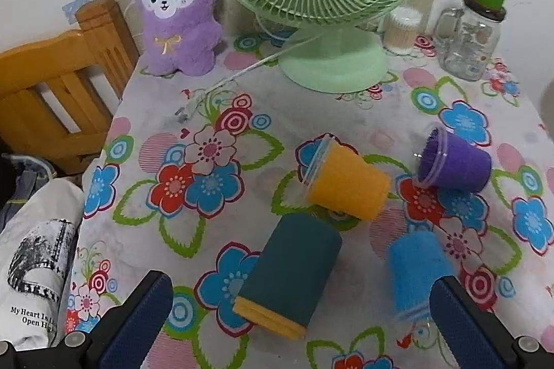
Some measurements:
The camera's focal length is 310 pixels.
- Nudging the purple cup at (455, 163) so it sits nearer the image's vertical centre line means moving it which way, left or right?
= left
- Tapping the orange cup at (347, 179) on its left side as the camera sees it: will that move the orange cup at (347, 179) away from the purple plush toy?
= yes
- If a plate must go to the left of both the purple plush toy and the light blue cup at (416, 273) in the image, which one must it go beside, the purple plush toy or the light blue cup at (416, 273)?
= the purple plush toy
